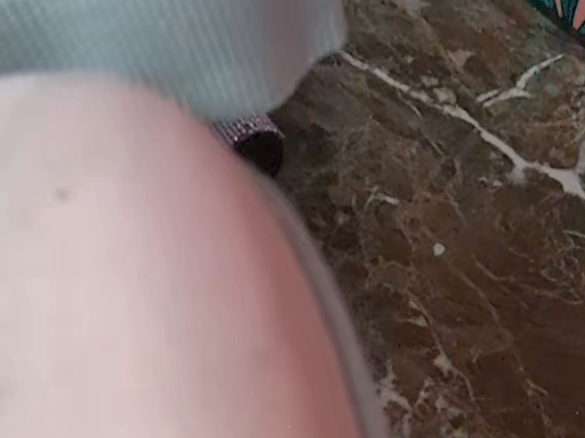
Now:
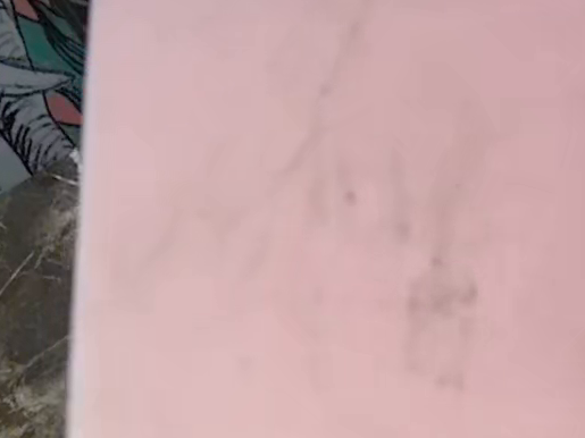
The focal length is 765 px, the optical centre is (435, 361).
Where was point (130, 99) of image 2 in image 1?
moved
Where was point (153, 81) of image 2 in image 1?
moved
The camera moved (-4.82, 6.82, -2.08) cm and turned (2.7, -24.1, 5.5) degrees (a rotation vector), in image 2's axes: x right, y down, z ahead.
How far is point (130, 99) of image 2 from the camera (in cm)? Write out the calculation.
Same point in image 1: it moved, so can't triangulate
Depth ≈ 8.8 cm
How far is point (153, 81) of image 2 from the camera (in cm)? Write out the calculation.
Same point in image 1: it moved, so can't triangulate
Depth ≈ 8.8 cm
